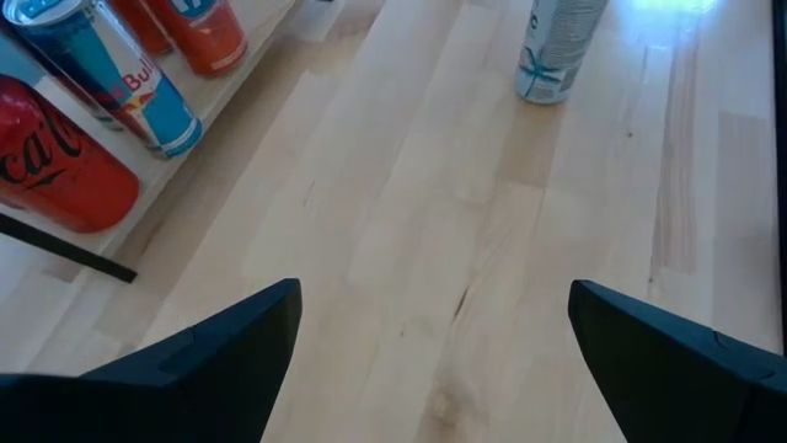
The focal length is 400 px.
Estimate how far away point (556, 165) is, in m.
0.370
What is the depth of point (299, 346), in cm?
31.6
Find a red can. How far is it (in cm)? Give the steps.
Position in the image: (64, 179)
Endpoints: (14, 204), (78, 126)
Size in the image = √((78 - 14)² + (204 - 126)²) = 101 px
Real size ≈ 6.5 cm
Distance = focal length × real size / size in the image = 400 × 6.5 / 101 = 25.7 cm
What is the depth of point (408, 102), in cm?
41.5
